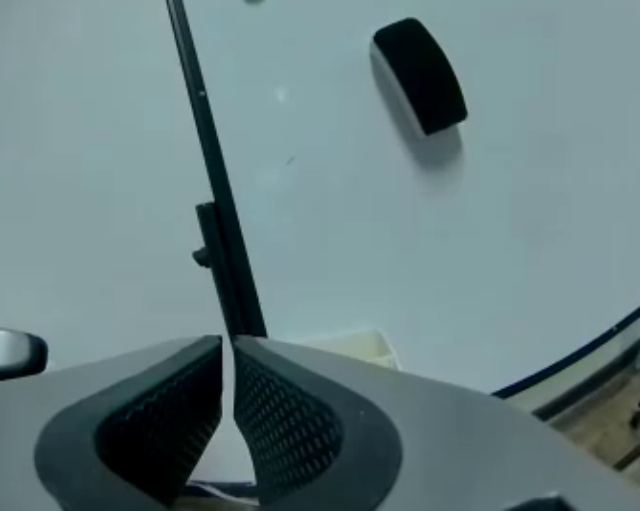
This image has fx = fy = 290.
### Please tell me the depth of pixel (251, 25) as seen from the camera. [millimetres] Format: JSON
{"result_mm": 228}

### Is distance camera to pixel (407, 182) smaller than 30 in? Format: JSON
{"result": true}

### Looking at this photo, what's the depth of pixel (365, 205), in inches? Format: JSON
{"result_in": 11.1}

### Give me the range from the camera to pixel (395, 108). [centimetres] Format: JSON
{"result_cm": 26.5}

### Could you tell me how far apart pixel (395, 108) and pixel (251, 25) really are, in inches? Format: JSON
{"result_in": 6.6}

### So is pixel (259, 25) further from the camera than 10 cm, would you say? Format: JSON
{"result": true}

